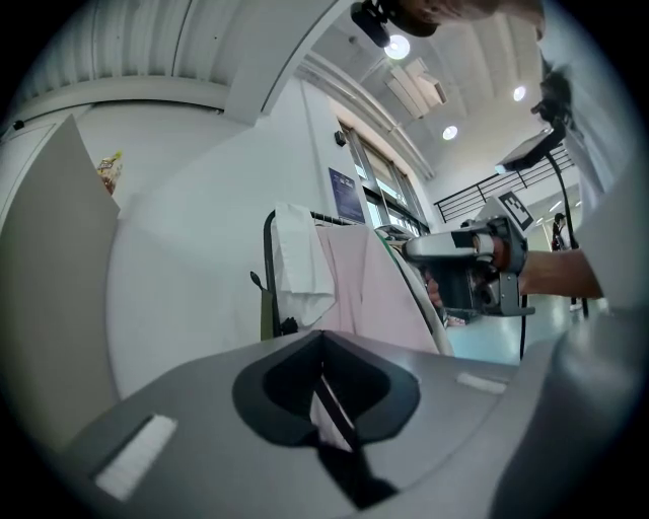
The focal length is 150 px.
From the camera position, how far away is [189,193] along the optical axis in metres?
0.491

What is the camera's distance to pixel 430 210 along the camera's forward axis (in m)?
4.167

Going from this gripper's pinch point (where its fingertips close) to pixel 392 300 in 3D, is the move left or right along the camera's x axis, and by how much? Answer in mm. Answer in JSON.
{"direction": "right", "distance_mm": 139}

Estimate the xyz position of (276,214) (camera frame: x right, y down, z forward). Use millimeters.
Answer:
(-148, -137, 448)

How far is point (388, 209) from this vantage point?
8.272 feet

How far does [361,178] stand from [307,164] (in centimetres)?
130.2

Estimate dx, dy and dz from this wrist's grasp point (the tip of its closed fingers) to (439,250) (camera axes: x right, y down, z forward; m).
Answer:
(0.110, -0.062, 0.025)

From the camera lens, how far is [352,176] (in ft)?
4.328

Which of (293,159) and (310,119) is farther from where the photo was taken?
(310,119)

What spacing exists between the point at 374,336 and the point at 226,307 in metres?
0.497

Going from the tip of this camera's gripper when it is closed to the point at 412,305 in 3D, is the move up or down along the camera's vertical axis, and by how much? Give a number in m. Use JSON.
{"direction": "down", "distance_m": 0.050}

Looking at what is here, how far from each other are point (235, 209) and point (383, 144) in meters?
4.546

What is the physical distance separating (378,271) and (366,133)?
4296 millimetres

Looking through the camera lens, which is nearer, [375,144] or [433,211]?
[375,144]

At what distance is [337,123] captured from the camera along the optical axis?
1652 mm

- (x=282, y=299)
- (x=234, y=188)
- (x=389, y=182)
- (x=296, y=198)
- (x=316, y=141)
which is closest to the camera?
(x=282, y=299)

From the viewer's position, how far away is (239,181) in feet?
2.150

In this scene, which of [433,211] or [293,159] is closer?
[293,159]

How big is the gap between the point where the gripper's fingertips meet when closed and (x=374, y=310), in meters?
0.221

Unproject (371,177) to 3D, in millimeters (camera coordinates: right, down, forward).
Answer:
(821, -1410, 2411)

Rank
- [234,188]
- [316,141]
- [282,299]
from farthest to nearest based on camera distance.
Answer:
1. [316,141]
2. [234,188]
3. [282,299]

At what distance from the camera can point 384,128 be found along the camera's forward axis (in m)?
3.162

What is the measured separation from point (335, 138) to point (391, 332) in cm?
186.5

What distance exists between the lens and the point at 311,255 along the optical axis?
1.438 feet

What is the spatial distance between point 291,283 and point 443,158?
7331 millimetres

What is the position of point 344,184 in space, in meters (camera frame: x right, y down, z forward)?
(0.165, -0.612, 1.184)

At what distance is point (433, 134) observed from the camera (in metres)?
3.764
